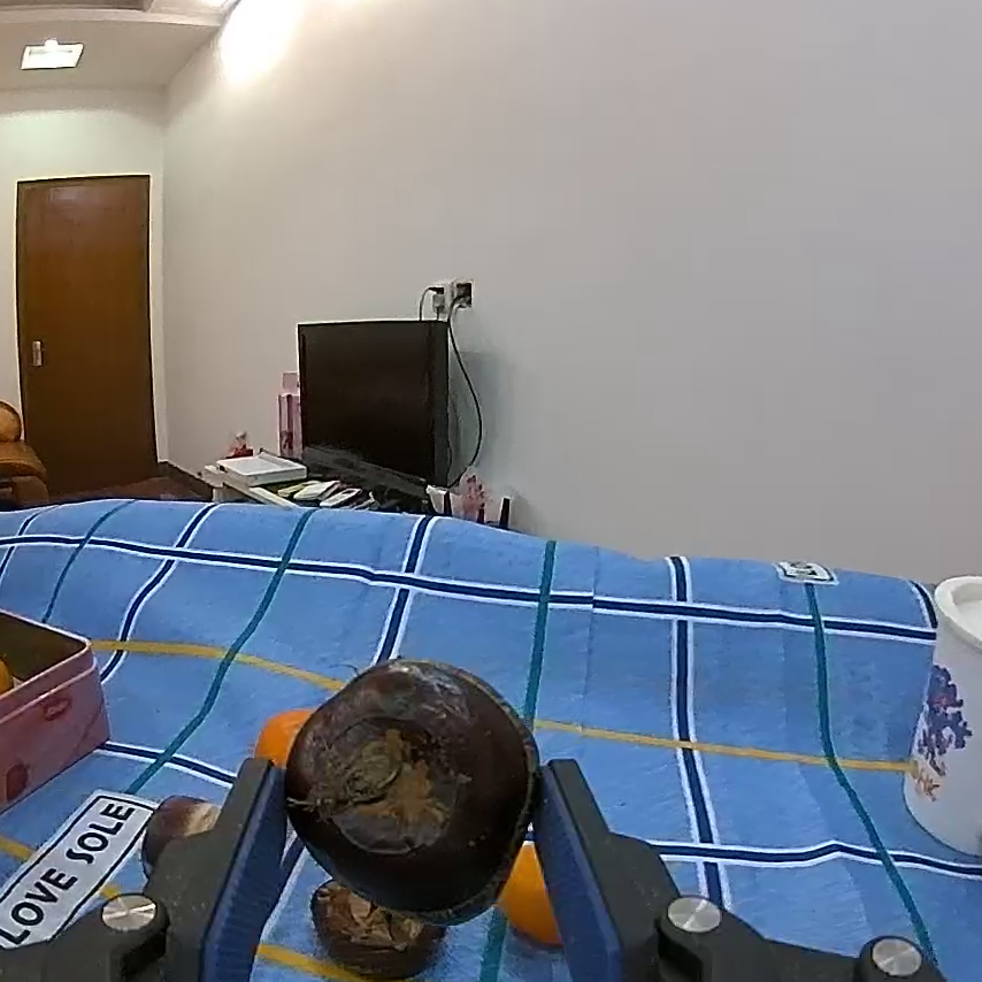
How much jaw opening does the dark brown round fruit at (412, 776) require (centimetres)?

approximately 4.1 centimetres

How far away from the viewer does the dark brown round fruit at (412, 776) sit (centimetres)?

approximately 11.1 centimetres

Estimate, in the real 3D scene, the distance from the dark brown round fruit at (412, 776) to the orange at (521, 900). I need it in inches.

approximately 4.7 inches

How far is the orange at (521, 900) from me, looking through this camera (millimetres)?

approximately 204 millimetres

